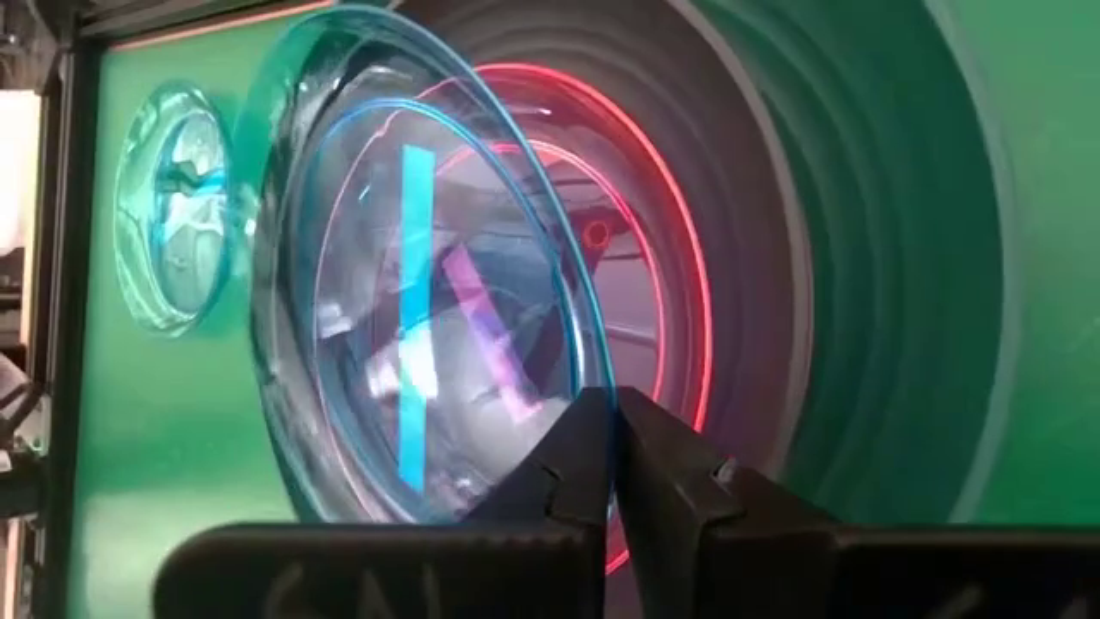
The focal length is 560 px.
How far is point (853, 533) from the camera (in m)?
0.035
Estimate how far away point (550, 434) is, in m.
0.083
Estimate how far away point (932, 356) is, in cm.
12.4
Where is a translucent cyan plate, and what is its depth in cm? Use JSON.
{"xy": [174, 165], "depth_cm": 35.8}
